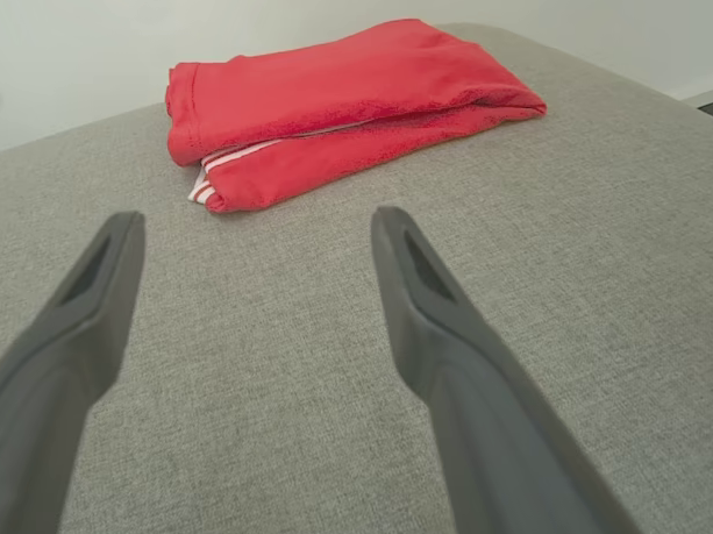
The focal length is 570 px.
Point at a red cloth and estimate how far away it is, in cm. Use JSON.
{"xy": [296, 116], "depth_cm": 31.5}
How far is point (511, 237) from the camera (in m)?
0.25
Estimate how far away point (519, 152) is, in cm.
30.2
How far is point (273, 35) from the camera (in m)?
0.63
